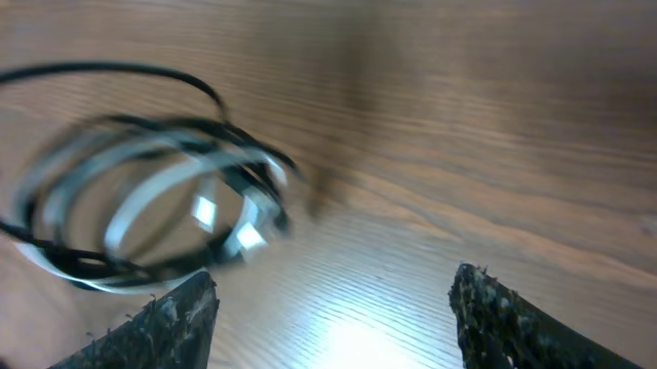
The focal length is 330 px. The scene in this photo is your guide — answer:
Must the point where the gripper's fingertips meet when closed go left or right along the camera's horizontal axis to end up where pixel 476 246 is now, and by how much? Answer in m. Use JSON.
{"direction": "right", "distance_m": 0.114}

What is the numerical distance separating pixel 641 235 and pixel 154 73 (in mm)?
519

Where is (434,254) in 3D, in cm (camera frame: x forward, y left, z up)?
(26.1, -8.6, -5.6)

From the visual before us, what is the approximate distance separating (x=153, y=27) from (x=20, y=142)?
0.357 m

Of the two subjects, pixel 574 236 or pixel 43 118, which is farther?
pixel 43 118

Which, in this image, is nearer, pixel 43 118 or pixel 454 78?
pixel 454 78

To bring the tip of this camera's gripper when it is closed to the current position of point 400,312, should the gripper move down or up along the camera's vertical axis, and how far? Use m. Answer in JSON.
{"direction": "down", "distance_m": 0.069}

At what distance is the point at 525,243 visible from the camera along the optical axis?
9.28 inches

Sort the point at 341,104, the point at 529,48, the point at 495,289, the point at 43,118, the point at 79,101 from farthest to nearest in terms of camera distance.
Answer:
the point at 43,118
the point at 79,101
the point at 341,104
the point at 529,48
the point at 495,289

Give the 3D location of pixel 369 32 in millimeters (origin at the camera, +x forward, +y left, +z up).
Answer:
(311, -41, 142)

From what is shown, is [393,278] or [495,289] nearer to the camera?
[495,289]

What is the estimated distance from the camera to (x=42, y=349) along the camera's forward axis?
47.4 centimetres

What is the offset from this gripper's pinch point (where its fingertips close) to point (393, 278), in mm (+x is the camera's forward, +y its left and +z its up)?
(178, -56, -43)

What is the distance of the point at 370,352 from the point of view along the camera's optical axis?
273mm

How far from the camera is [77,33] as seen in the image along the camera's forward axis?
21.44 inches

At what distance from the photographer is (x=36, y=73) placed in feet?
1.929

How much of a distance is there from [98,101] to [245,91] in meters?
0.281

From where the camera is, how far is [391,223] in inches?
10.99

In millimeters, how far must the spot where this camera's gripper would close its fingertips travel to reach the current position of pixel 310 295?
219

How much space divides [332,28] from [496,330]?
0.316 meters

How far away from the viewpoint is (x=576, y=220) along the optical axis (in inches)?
8.84

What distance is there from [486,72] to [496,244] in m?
0.134

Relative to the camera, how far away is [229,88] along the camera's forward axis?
379 mm

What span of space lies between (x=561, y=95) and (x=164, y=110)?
41.9 cm

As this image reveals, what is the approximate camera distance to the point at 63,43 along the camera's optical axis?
1.839 ft

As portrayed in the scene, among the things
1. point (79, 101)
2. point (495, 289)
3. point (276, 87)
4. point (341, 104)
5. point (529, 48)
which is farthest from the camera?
point (79, 101)

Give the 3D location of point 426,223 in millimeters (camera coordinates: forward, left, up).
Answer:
(267, -81, -33)
